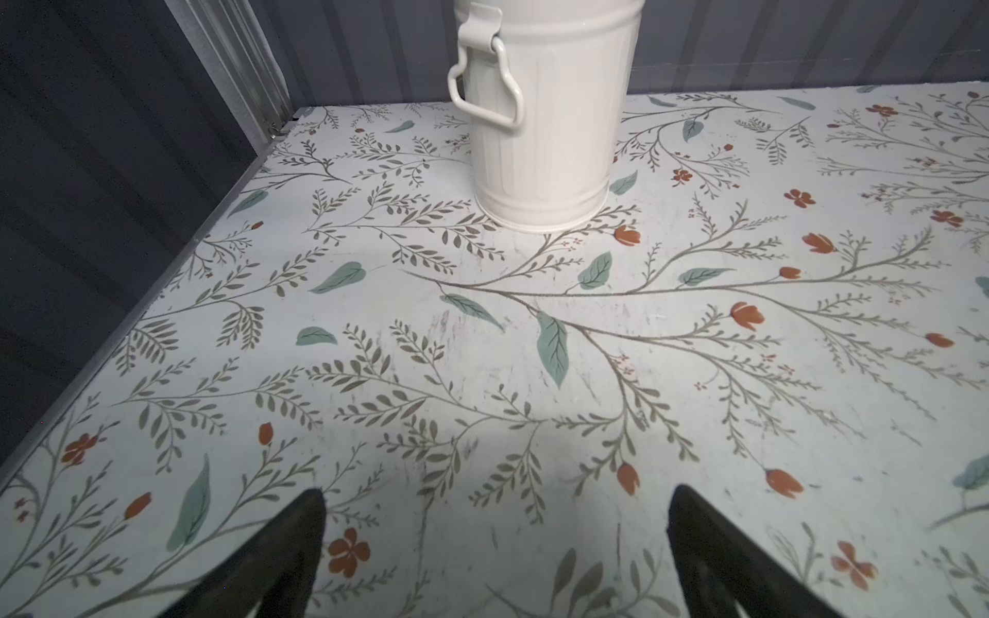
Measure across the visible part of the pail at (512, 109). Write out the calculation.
Physical span ≈ 8.6 cm
Endpoints: (454, 104), (619, 119)
Span in the image = sqrt((619 - 454)^2 + (119 - 104)^2) = 166 px
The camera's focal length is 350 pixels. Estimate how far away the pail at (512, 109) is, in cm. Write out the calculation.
Distance from the camera = focal length * physical span / span in the image = 350 * 8.6 / 166 = 18.1 cm
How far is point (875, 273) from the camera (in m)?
0.18
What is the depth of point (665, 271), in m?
0.19
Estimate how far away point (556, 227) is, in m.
0.21
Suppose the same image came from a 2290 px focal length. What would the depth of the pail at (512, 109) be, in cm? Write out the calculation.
Distance from the camera = focal length * physical span / span in the image = 2290 * 8.6 / 166 = 118.6 cm
